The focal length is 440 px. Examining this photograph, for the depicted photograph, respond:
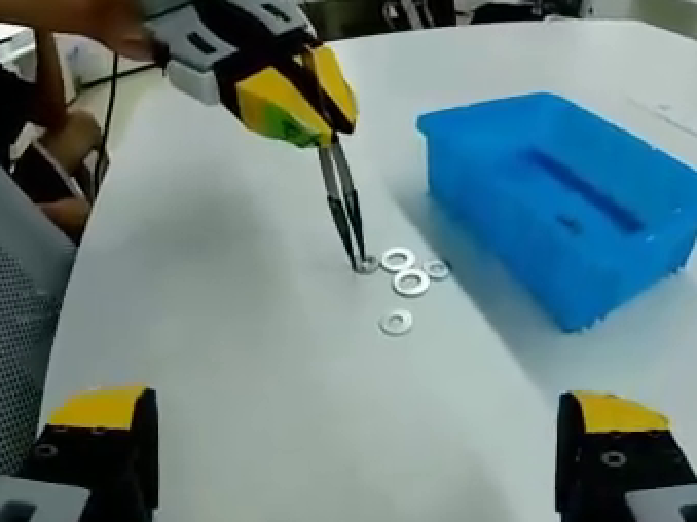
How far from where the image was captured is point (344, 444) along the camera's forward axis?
163 mm

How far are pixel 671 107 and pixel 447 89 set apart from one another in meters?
0.28

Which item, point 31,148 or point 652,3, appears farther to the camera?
point 652,3

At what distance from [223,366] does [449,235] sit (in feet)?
0.49

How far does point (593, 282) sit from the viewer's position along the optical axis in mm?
162

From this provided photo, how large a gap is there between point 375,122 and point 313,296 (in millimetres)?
231

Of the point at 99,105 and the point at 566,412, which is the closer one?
the point at 566,412

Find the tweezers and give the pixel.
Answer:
(344, 204)

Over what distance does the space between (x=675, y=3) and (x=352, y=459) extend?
11.919 feet

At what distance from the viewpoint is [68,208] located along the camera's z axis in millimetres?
634

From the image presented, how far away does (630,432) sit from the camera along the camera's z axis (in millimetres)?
78

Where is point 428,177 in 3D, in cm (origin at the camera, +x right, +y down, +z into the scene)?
(5.5, -5.6, 28.8)

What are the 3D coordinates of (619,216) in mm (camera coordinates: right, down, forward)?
(177, -24, 243)

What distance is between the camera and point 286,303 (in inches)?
8.97

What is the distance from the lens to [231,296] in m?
0.23

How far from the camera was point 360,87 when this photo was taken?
48.5cm

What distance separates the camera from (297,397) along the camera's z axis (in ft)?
0.60

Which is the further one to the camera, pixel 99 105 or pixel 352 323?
pixel 99 105

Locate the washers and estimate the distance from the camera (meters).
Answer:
(406, 278), 0.232 meters
